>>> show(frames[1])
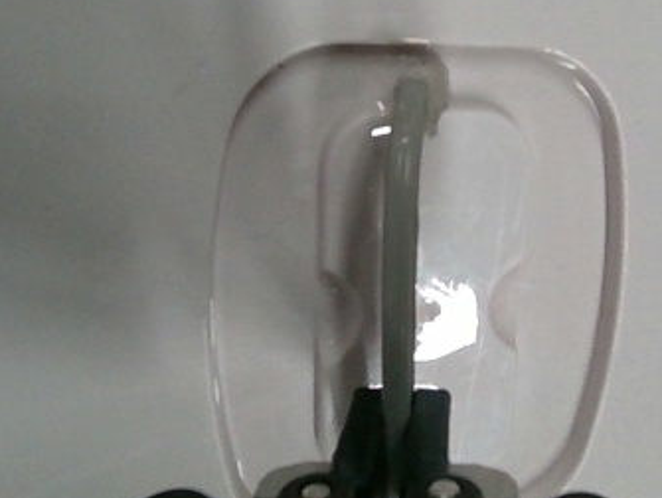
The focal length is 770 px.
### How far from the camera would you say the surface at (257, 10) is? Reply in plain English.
The surface at (257, 10) is at a depth of 0.153m.

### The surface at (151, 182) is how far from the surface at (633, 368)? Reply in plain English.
The direct distance between the surface at (633, 368) and the surface at (151, 182) works out to 0.127m.

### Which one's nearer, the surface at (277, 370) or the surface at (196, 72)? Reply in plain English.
Of the surface at (277, 370) and the surface at (196, 72), the shallower in depth is the surface at (196, 72).

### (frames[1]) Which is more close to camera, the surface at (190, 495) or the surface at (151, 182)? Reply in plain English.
Between the surface at (190, 495) and the surface at (151, 182), the lens is nearest to the surface at (190, 495).

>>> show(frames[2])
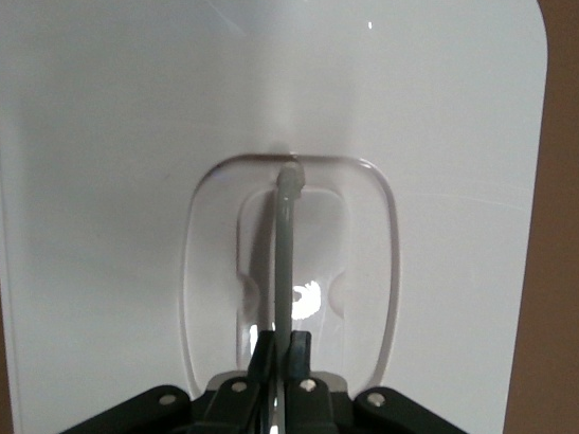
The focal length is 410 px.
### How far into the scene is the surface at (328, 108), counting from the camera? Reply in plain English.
The distance from the camera to the surface at (328, 108) comes out to 0.172m.

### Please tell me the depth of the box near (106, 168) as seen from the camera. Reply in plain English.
The camera is separated from the box near (106, 168) by 0.166m.

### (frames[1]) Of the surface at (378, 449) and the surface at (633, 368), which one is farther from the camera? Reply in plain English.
Measured from the camera, the farther of the surface at (633, 368) and the surface at (378, 449) is the surface at (633, 368).

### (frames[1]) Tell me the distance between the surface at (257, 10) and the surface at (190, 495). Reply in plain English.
distance from the surface at (257, 10) to the surface at (190, 495) is roughly 0.090m

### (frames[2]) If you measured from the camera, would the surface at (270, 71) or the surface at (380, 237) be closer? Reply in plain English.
From the camera's viewpoint, the closer of the surface at (270, 71) and the surface at (380, 237) is the surface at (270, 71).

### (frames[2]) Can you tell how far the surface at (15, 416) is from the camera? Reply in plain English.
Seen from the camera, the surface at (15, 416) lies at a depth of 0.180m.

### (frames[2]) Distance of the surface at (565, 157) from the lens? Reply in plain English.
The surface at (565, 157) has a depth from the camera of 0.352m.

